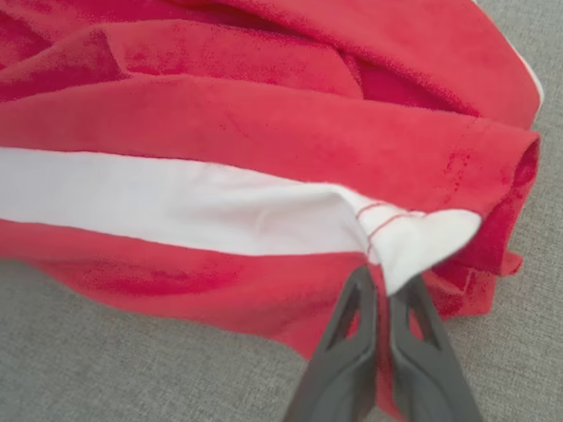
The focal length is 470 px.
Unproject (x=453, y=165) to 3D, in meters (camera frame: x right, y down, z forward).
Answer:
(0.045, -0.012, 0.118)

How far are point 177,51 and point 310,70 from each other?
4.8 centimetres

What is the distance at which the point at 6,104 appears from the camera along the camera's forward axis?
20.3 cm

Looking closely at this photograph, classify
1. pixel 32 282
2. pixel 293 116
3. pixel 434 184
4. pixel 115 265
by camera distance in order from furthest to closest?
pixel 32 282, pixel 115 265, pixel 293 116, pixel 434 184

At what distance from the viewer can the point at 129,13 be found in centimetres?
21.8

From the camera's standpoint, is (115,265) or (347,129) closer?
(347,129)

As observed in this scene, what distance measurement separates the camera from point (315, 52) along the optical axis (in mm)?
169

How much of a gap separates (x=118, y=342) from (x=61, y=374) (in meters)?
0.022

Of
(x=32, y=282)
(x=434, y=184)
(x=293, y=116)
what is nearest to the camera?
(x=434, y=184)

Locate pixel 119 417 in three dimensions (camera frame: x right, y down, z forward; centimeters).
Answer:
(-5.4, 7.0, 17.2)

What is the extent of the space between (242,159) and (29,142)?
0.092 metres

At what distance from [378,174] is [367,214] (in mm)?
20

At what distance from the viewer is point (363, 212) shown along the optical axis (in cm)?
11.4

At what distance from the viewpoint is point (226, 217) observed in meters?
0.154

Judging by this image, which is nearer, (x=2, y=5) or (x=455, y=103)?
(x=455, y=103)

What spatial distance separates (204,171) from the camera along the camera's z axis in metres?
0.162

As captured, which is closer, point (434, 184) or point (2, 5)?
point (434, 184)

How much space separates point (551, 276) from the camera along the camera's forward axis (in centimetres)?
15.3

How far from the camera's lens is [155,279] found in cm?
16.4

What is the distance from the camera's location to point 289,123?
14.3 cm

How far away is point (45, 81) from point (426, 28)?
14.5 cm

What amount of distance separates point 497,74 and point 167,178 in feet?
0.396

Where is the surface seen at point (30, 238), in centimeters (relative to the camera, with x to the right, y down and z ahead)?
(-8.3, 1.0, 18.2)
